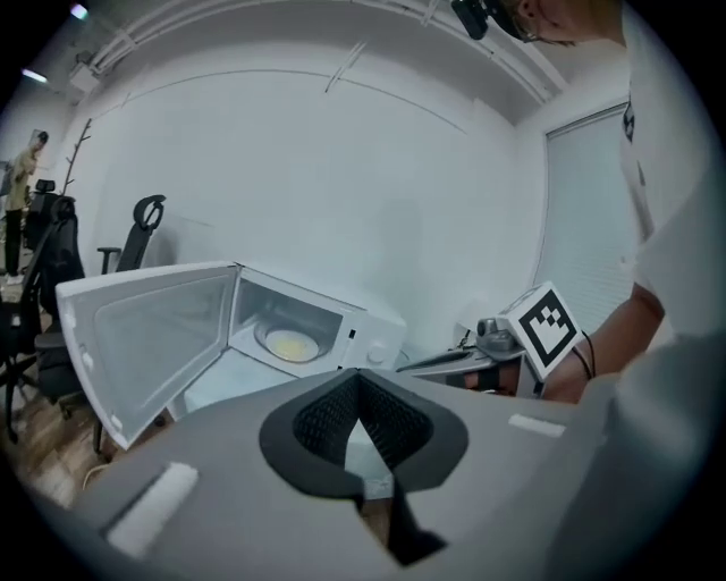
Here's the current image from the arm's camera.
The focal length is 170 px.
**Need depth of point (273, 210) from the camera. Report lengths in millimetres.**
about 739mm

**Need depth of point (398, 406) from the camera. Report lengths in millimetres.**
about 70mm

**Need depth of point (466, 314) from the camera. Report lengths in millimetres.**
about 920mm

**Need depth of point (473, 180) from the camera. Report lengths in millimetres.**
about 806mm

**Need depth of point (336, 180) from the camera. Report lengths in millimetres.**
about 750mm

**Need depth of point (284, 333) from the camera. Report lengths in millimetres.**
about 504mm

